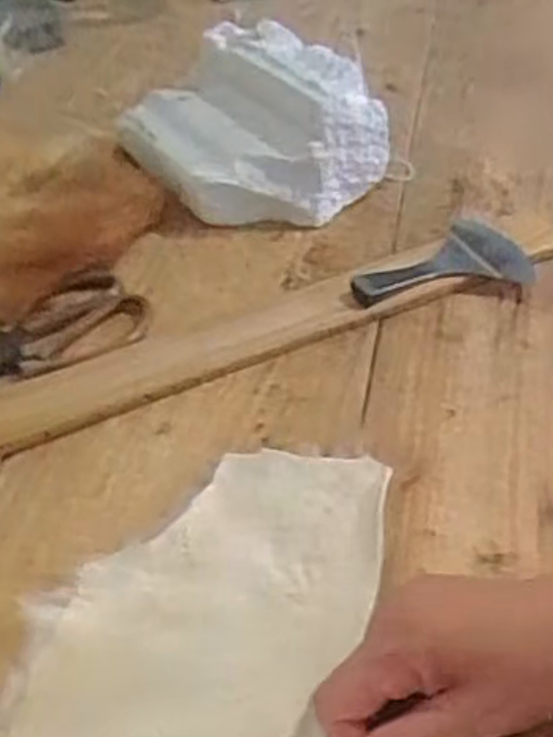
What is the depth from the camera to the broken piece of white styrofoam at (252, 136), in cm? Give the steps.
Edges: (117, 126), (389, 126)
Actual size parallel to the image plane ≈ 22.0 cm
Size in pixels = 389 - 117 = 272 px
Focal length ≈ 880 px
Depth = focal length · actual size / size in pixels = 880 · 22.0 / 272 = 71.2 cm
